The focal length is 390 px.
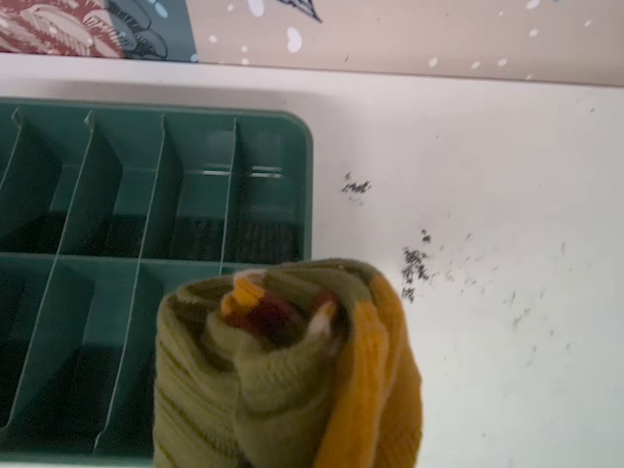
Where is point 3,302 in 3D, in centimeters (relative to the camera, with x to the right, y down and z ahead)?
(-24.7, 5.0, 30.4)

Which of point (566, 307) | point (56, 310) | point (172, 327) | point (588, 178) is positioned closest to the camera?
point (172, 327)

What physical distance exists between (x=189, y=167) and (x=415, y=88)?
10.30 inches

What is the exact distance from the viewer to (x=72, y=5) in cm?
38.9

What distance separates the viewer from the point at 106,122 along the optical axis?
317 millimetres

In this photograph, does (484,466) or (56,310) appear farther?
(484,466)

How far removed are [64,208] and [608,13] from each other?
0.564 m

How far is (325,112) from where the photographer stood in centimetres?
41.7

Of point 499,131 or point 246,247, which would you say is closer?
point 246,247

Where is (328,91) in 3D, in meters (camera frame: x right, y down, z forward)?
(0.017, -0.150, 0.428)

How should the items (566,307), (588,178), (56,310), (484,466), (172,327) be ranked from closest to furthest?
(172,327), (56,310), (484,466), (566,307), (588,178)

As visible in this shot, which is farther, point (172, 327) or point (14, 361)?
point (14, 361)

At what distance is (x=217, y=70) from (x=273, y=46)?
6.9cm

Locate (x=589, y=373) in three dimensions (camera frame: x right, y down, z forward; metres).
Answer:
(0.231, 0.108, 0.343)

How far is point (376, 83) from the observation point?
436 millimetres

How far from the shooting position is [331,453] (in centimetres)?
7.0

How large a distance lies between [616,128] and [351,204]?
0.310 meters

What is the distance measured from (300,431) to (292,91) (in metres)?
0.395

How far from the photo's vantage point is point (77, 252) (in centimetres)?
30.7

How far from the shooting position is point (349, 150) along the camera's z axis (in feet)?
1.322

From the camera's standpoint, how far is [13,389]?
0.302m

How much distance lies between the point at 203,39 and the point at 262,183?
0.183 metres

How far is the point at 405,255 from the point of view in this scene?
0.367 m
